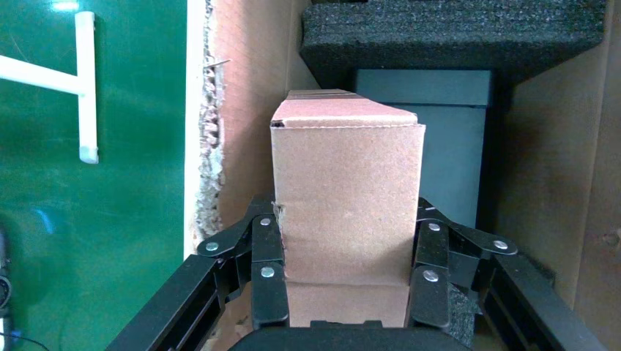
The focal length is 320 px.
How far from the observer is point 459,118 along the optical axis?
33.2cm

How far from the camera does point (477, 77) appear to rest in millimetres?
317

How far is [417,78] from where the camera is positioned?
0.33 m
